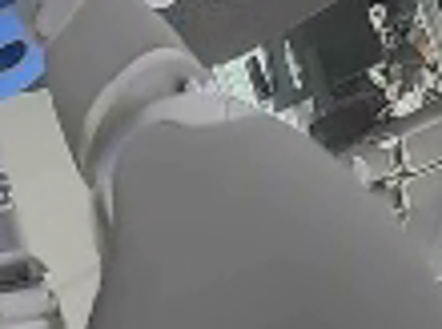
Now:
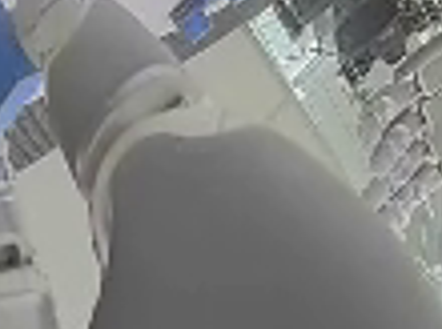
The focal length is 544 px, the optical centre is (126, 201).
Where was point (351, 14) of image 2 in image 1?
[329, 113]
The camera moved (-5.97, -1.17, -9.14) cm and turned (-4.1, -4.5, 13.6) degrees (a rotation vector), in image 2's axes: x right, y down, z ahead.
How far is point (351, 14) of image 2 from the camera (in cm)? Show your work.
Match in image 1: (329, 113)
Lens distortion: too large to triangulate
Estimated depth ≈ 191.7 cm
